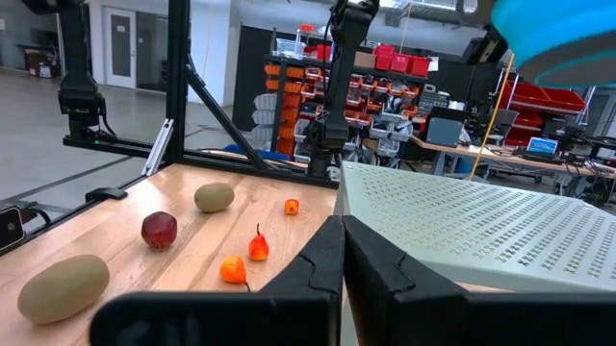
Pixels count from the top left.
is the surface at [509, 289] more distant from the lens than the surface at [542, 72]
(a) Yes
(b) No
b
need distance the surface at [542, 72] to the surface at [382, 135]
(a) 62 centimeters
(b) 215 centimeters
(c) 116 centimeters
b
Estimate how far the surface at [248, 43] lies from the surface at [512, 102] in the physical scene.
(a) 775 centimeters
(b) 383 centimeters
b
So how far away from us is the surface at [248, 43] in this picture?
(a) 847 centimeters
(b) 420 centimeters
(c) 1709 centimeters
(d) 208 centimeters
b
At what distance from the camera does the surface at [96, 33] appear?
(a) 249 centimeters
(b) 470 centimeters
b
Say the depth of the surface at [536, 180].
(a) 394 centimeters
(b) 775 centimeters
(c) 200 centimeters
a
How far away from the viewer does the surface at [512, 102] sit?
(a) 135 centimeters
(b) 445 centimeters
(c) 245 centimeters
b
